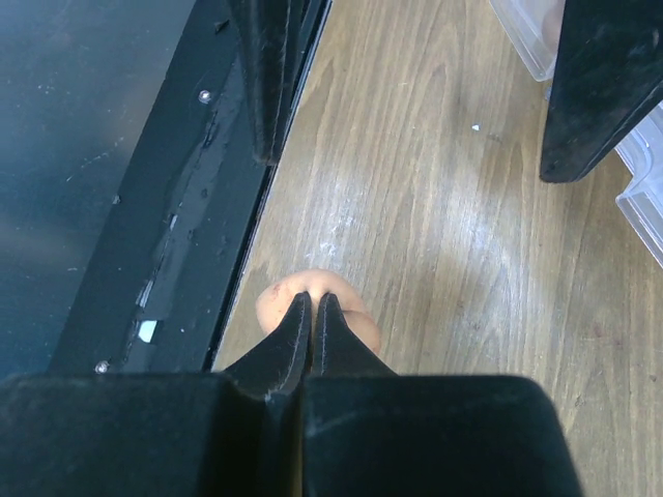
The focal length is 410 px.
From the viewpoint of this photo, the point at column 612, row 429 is 25 cm away.
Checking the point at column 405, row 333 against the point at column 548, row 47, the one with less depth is the point at column 405, row 333.
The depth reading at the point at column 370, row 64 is 35 cm.
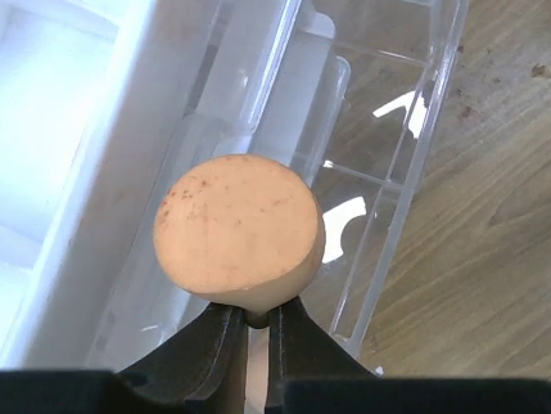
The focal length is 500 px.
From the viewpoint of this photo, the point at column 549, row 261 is 29 cm away.
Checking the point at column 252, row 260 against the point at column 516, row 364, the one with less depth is the point at column 252, row 260.
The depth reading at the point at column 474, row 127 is 31 cm.
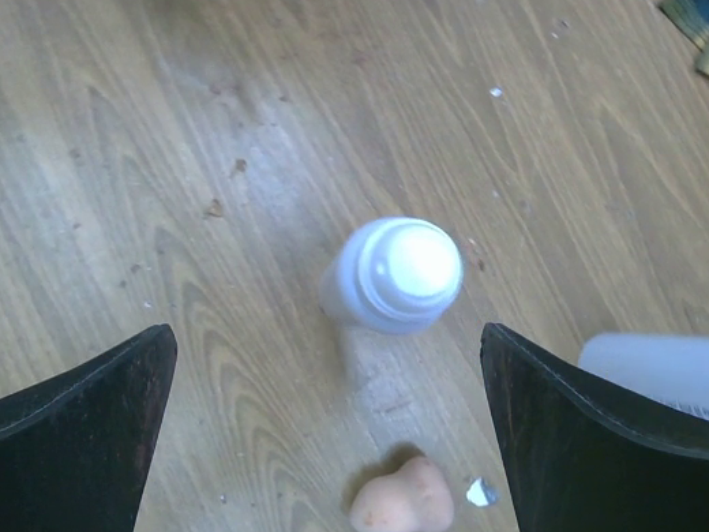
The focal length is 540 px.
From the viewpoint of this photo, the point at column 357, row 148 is 32 cm away.
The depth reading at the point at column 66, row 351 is 29 cm.
